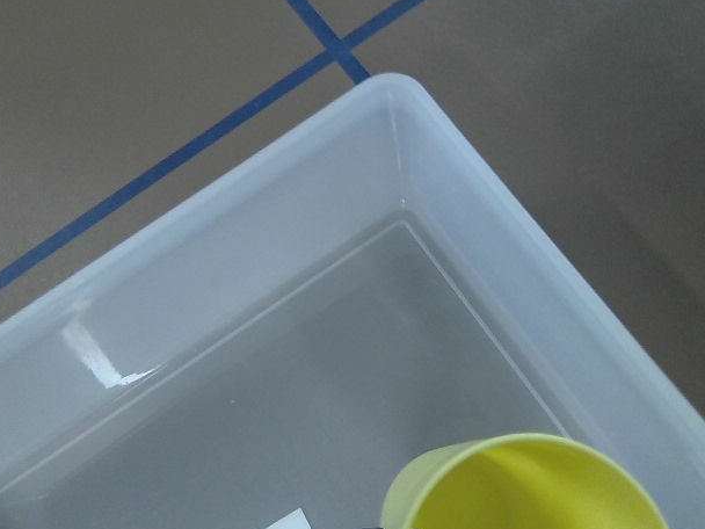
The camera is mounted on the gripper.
* **measured distance point 93,133 to the cup at pixel 527,494 (mm):** 306
* **the box floor at pixel 271,374 or the cup at pixel 527,494 nearer camera:** cup
* **farther object (point 93,133 | point 696,473):** point 93,133
* **point 409,263 distance from lens (mm):** 275
* **deeper of point 558,463 and point 223,140:** point 223,140
* **range point 126,256 to the box floor at pixel 271,374 (mm):** 107
